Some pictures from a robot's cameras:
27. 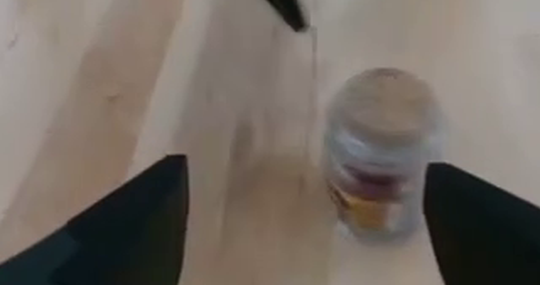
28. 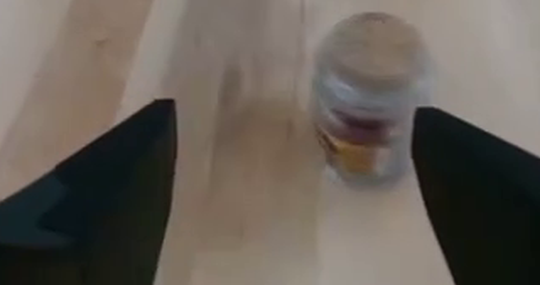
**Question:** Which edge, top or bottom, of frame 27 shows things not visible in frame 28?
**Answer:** top

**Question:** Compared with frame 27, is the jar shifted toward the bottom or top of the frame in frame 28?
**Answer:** top

